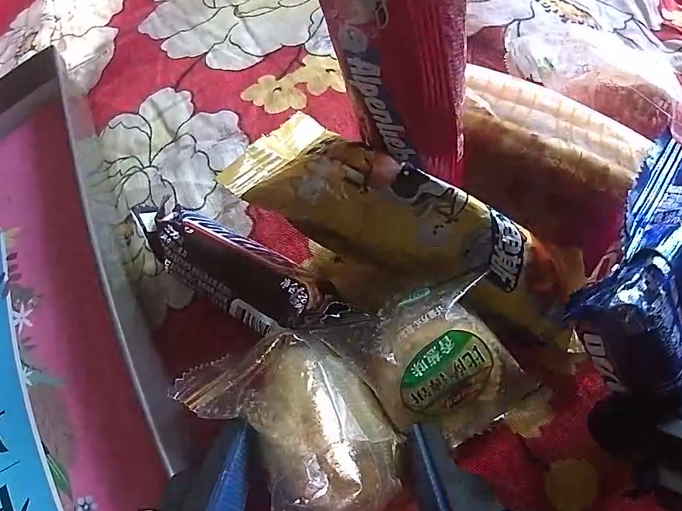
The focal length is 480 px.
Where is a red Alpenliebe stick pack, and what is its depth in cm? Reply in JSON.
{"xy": [397, 19], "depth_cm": 8.2}
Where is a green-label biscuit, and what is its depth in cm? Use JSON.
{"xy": [443, 372], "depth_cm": 10.6}
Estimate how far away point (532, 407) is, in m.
0.129
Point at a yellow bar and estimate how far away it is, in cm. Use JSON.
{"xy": [409, 224], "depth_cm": 11.0}
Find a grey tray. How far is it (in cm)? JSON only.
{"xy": [114, 275], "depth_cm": 13.8}
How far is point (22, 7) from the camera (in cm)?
27.0
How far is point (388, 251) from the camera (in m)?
0.115
